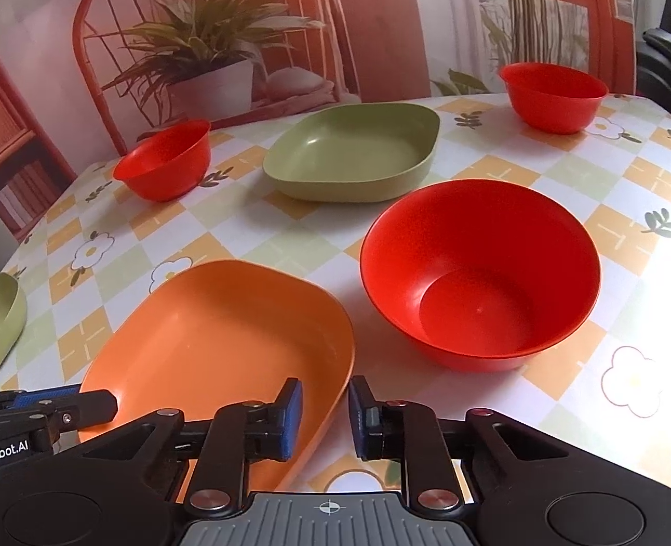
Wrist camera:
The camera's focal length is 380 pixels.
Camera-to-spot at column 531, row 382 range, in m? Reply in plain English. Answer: Roughly 0.172 m from the viewpoint.
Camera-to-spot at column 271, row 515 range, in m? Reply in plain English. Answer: Roughly 0.051 m from the viewpoint.
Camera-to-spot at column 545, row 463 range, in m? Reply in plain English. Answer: Roughly 0.060 m from the viewpoint.
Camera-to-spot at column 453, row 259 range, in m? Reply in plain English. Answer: Roughly 0.225 m from the viewpoint.
